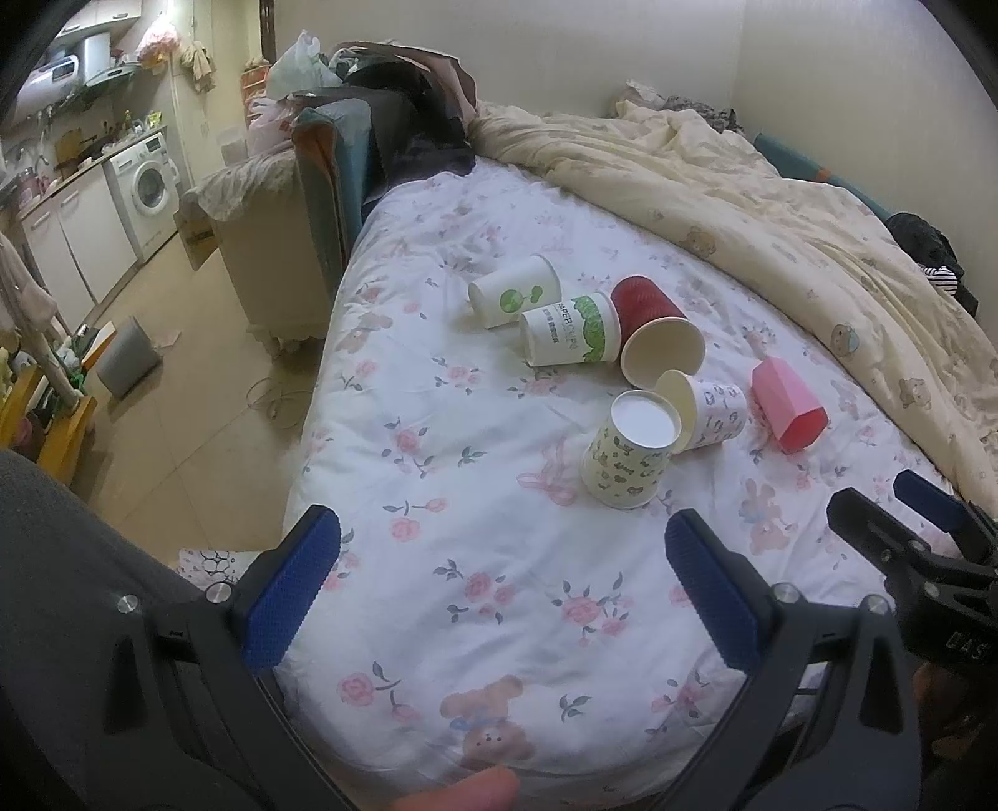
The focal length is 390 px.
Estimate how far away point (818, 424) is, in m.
0.300
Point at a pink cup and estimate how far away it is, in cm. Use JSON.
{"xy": [795, 415], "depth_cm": 29.6}
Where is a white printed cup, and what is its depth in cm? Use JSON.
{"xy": [625, 463], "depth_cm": 25.7}
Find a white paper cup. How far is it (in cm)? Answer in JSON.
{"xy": [577, 330], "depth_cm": 34.2}
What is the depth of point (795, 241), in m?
0.545
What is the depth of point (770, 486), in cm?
29.9
